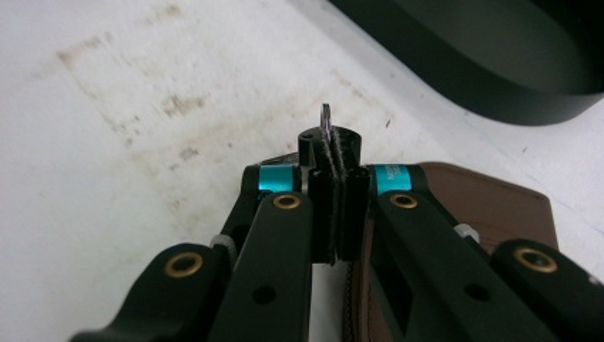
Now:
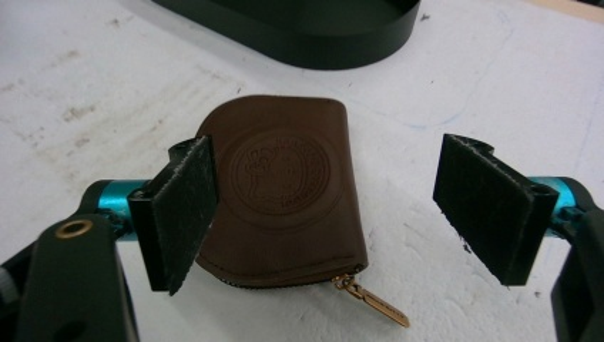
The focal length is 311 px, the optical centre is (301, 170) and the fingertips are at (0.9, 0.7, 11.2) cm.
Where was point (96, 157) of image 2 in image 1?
[207, 181]
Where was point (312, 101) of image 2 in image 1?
[520, 195]
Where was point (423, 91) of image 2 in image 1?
out of view
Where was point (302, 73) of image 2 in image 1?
[465, 116]
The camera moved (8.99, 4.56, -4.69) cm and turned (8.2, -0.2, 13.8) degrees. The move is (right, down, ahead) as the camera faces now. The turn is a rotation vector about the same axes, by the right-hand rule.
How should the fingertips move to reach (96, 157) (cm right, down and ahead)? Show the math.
Same point in image 1: (207, 181)
Lens distortion: small
Without the rotation = (207, 181) rotated by (-8.2, 0.2, -13.8) degrees = (217, 248)
Shift in x = 217 − 96 = 121 px
Pixels from centre = 217 − 301 = -84 px
Depth = (focal length × move right − pixels from centre × move ahead) ÷ shift = (311 × 8.99 − (-84) × (-4.69)) ÷ 121 = (2795.89 − 393.96) ÷ 121 = 2401.93 ÷ 121 = 19.9 cm
Right of the camera ≈ -13.3 cm
Down from the camera ≈ -0.8 cm
From the fingertips = (right, down, depth) − fingertips = (-13.3, -0.8, 19.9) − (0.9, 0.7, 11.2) = (-14.2, -1.5, 8.7) cm
If I closed now, would that point be between the fingertips? no
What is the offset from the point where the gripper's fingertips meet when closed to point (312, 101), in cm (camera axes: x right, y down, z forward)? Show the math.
Same point in image 1: (520, 195)
Lens distortion: small
Without the rotation = (520, 195) rotated by (-8.2, 0.2, -13.8) degrees = (529, 186)
Shift in x = 529 − 312 = 217 px
Pixels from centre = 529 − 301 = 228 px
Depth = (focal length × move right − pixels from centre × move ahead) ÷ shift = (311 × 8.99 − 228 × (-4.69)) ÷ 217 = (2795.89 − (-1069.32)) ÷ 217 = 3865.21 ÷ 217 = 17.8 cm
Right of the camera = (x − centre x) × depth ÷ focal length = (312 − 301) × 17.8 ÷ 311 = 0.6 cm
Down from the camera = (y − centre y) × depth ÷ focal length = (101 − 170) × 17.8 ÷ 311 = -3.9 cm
From the fingertips = (right, down, depth) − fingertips = (0.6, -3.9, 17.8) − (0.9, 0.7, 11.2) = (-0.3, -4.6, 6.6) cm
If I closed now, would that point be between the fingertips? no
